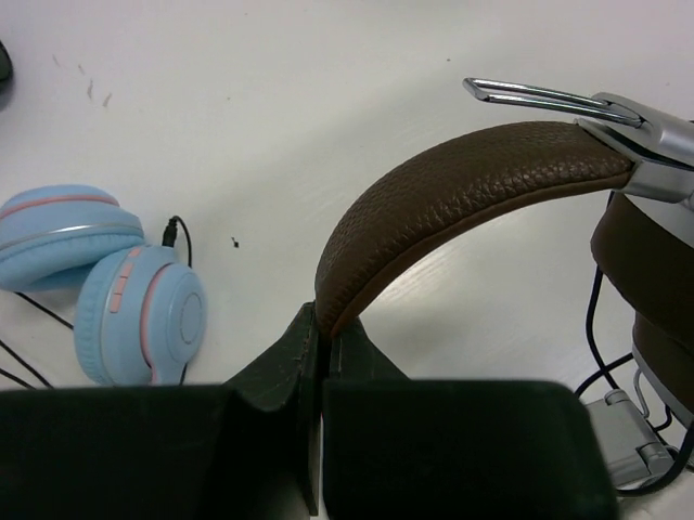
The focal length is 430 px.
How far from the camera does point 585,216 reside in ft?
1.129

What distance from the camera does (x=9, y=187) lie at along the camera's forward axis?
322 mm

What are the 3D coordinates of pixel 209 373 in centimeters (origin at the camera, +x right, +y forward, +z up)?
(-10.1, 30.3, -8.1)

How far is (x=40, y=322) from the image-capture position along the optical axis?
30.4 centimetres

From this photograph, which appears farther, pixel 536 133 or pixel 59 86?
pixel 59 86

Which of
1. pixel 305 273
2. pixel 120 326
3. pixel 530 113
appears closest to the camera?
pixel 120 326

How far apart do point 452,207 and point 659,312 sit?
0.244 ft

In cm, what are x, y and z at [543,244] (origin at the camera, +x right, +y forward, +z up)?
(15.4, 33.7, 1.3)

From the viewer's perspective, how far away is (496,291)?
1.073ft

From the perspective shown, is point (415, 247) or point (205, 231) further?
point (205, 231)

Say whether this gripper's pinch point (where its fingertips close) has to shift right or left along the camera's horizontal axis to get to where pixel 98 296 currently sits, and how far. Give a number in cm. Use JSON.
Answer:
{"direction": "left", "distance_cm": 13.6}

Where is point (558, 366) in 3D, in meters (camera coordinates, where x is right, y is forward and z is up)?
(0.156, 0.318, -0.080)

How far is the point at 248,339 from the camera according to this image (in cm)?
31.0

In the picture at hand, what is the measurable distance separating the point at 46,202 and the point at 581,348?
0.378 m

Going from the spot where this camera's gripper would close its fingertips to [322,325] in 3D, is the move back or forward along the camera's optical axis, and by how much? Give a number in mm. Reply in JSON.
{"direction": "back", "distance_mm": 37}

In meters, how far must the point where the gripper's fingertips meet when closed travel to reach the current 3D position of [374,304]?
0.173

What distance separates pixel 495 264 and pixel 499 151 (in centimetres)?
25.3

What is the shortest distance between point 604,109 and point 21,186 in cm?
38.6

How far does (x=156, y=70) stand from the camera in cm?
35.0

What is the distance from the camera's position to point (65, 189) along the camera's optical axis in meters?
0.260

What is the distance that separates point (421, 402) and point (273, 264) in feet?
0.974

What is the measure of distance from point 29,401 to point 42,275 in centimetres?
26.7

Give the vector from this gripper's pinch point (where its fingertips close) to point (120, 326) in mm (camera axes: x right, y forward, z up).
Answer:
(-121, 85, -18)

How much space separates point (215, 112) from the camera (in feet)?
1.132

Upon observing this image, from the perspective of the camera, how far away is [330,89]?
1.165 feet

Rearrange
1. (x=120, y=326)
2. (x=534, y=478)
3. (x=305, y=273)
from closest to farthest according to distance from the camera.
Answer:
(x=534, y=478) < (x=120, y=326) < (x=305, y=273)

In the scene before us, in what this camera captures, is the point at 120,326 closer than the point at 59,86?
Yes
